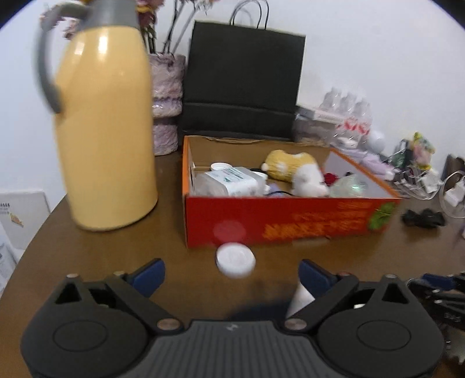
### Nudge the yellow jug a little leftward in the picture: are the small white cap seen at column 234, row 257 and the yellow jug then further apart or closer together?
further apart

### Reading the scene right to left like a line of text, which comes first, the yellow jug or the small white cap seen at column 234, row 257?
the small white cap

### To crop the small white cap seen at column 234, row 257 out of the photo while keeping the yellow jug, which edge should you trim from: bottom or top?
bottom

